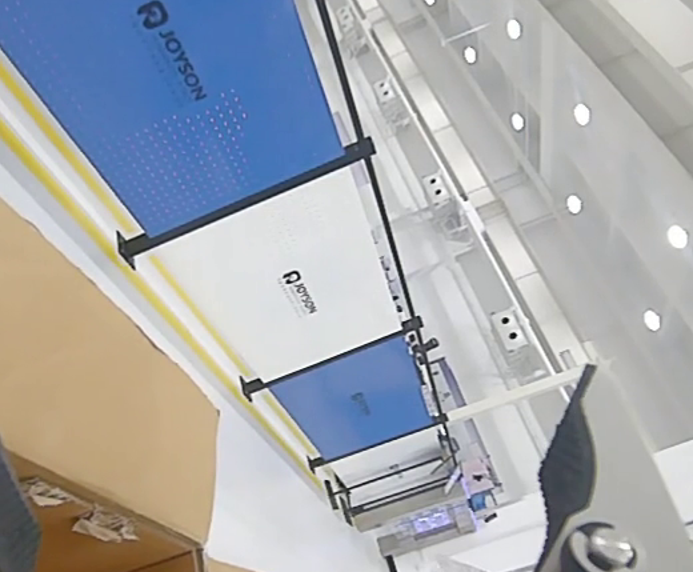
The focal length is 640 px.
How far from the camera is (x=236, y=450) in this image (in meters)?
3.28

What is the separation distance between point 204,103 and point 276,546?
7.494 ft

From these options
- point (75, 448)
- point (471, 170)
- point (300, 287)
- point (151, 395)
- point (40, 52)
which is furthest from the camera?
point (471, 170)

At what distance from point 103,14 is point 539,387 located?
6.42m

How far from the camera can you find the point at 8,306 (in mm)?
310

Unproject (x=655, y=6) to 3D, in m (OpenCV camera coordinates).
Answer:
(3.168, -2.888, 7.140)

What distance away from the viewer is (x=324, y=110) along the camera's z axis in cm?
245.9

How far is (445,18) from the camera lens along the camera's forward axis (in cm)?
916.4

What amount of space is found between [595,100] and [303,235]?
239.11 inches

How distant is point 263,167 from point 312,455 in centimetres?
263.5

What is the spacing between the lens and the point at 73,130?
2.27 m

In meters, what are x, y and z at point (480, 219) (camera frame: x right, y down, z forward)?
(1.671, -0.824, 8.404)

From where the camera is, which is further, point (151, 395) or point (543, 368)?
point (543, 368)

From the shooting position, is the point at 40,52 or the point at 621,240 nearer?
the point at 40,52

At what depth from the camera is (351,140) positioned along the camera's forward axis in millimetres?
2794

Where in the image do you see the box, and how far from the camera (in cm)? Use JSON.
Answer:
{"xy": [108, 495], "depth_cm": 36.9}

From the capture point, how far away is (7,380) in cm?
29.9

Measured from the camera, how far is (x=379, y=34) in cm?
883.3
